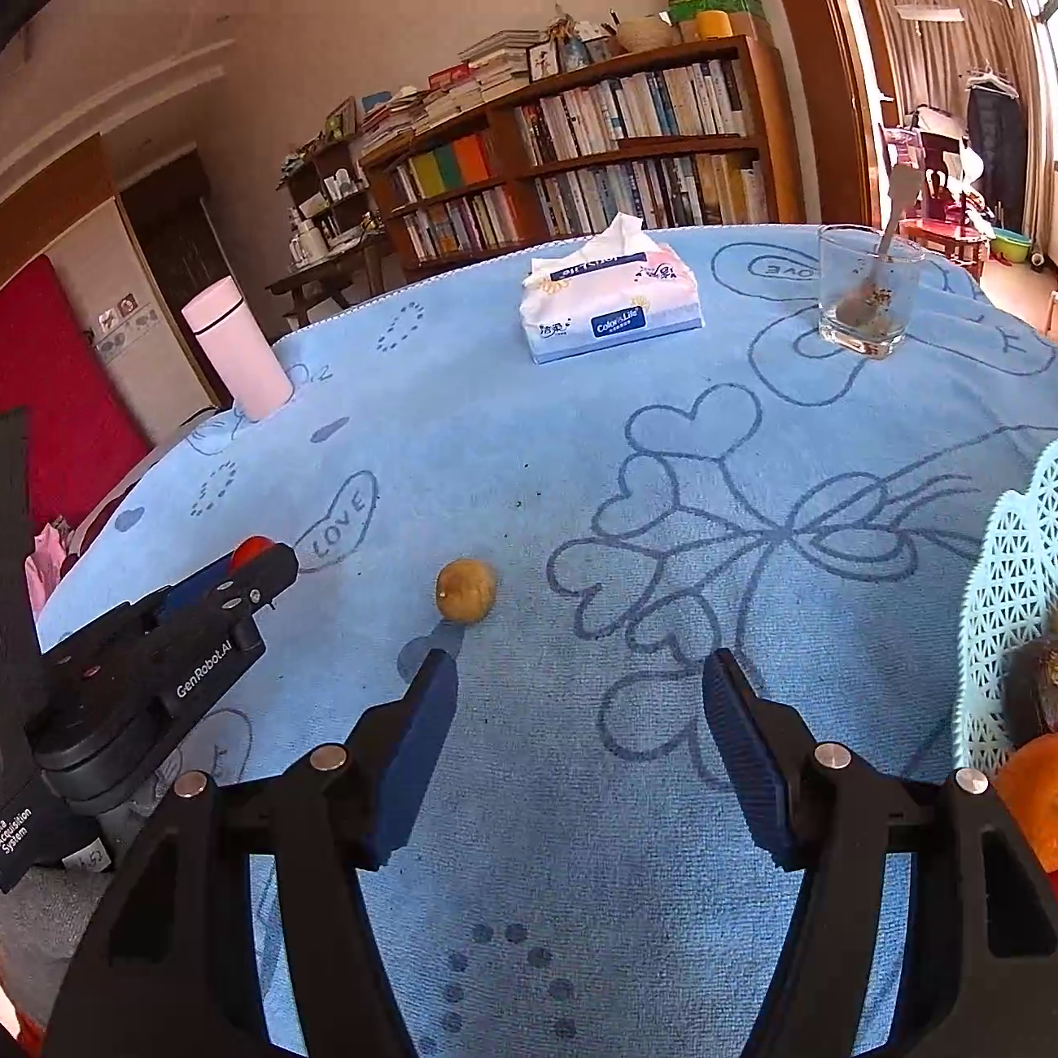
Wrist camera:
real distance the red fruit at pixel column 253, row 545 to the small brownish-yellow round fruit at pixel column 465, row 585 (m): 0.099
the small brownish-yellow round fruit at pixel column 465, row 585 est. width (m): 0.025
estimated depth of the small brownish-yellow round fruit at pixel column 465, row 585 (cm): 20.2
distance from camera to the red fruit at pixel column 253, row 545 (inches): 7.4
